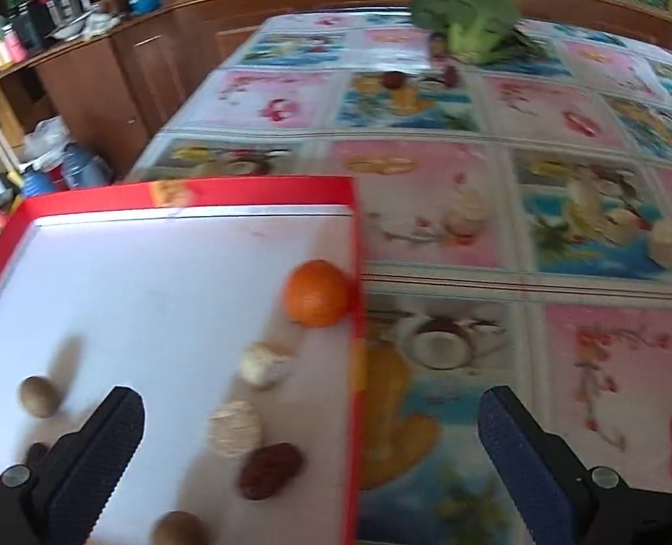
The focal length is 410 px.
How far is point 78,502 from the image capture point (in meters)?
0.06

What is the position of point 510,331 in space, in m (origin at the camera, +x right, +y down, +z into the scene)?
(0.091, 0.030, 0.197)

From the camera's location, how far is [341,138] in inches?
12.80

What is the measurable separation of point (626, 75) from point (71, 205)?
0.65m

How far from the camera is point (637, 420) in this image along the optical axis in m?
0.15

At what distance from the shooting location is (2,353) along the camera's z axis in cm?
19.4

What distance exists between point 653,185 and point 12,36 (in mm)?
1884

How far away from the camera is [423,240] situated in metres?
0.24

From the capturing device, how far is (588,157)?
28.4 centimetres

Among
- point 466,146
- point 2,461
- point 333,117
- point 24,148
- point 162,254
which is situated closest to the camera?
point 2,461

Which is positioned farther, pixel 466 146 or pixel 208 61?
pixel 208 61

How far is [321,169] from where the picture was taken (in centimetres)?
29.9

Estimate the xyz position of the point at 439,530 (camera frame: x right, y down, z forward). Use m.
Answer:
(0.044, 0.105, 0.139)

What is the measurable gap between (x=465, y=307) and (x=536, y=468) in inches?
5.56

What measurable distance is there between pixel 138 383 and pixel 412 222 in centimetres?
18.6

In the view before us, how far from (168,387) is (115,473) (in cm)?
10.5

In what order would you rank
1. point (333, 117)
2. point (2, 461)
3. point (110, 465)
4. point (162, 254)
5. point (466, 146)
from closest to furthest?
point (110, 465)
point (2, 461)
point (162, 254)
point (466, 146)
point (333, 117)

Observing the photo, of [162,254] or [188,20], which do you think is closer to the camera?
[162,254]

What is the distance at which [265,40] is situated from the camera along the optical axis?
0.50m

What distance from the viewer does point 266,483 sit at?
0.472ft

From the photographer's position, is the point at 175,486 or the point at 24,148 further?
the point at 24,148

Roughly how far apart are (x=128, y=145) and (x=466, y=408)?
1.63 m

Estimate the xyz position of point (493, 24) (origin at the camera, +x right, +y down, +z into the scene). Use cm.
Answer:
(18.1, -27.6, 37.1)
